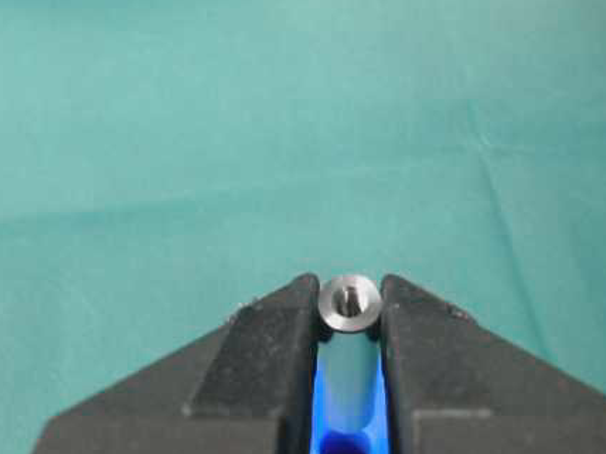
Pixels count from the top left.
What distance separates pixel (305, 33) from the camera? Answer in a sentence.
In this image, the depth of pixel (305, 33) is roughly 15.6 in.
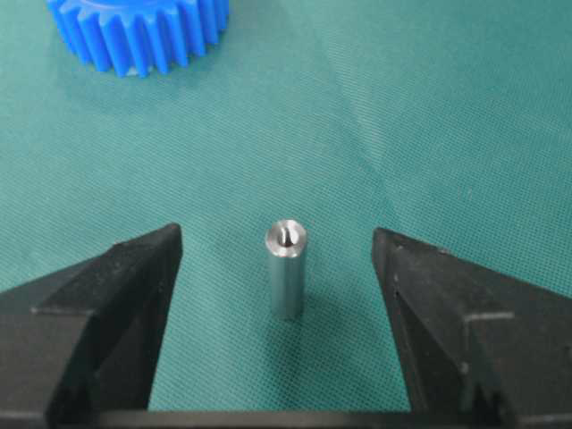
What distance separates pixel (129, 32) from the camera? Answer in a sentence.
In this image, the depth of pixel (129, 32) is roughly 9.2 in.
